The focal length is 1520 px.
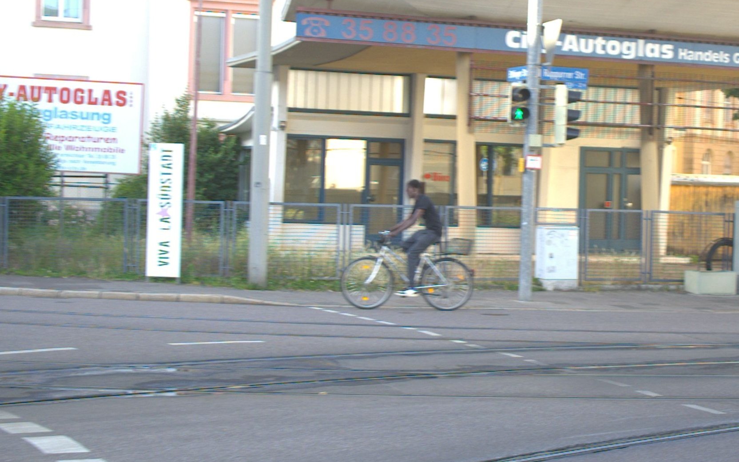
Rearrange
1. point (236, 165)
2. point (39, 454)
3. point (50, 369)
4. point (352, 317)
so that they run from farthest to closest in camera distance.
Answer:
point (236, 165), point (352, 317), point (50, 369), point (39, 454)

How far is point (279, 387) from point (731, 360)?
517 cm

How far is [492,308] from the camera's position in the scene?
20938mm

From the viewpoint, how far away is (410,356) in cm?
1405

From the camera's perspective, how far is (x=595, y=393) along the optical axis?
1188 cm

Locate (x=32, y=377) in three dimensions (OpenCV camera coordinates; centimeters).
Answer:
(-259, 112, 1170)

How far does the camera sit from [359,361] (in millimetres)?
13502

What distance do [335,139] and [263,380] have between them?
23.5 meters

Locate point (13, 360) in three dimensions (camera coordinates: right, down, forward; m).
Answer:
(-3.00, 1.08, 12.85)

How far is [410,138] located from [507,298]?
1378 centimetres

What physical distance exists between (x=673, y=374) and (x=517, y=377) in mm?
1516

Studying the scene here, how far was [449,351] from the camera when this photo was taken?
14633mm

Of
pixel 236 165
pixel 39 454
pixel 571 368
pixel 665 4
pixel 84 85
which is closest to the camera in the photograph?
pixel 39 454

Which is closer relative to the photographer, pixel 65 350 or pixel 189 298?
pixel 65 350

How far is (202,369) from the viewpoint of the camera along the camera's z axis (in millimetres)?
12753

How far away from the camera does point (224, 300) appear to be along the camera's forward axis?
68.8 feet

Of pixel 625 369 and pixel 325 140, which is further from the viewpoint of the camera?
pixel 325 140

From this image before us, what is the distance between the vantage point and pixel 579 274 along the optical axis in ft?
79.4

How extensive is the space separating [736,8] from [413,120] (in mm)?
12102

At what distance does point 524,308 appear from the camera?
69.5 feet

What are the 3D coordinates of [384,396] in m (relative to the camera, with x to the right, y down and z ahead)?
(0.12, 1.24, 11.48)

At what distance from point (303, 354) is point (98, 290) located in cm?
790

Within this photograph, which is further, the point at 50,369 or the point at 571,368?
the point at 571,368
